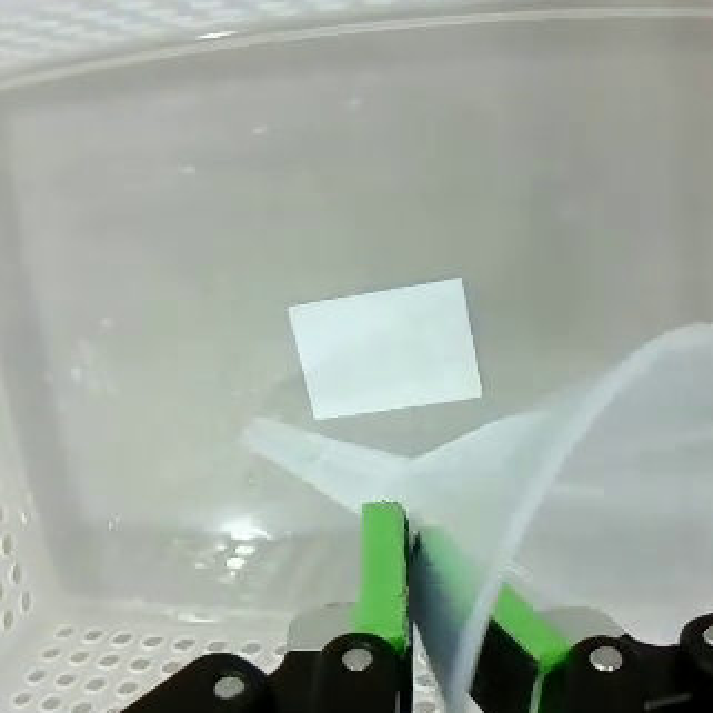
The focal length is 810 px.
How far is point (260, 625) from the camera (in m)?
0.267
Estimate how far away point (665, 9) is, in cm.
19.0
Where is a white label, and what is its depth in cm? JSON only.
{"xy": [385, 352], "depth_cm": 23.1}
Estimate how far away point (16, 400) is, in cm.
25.5
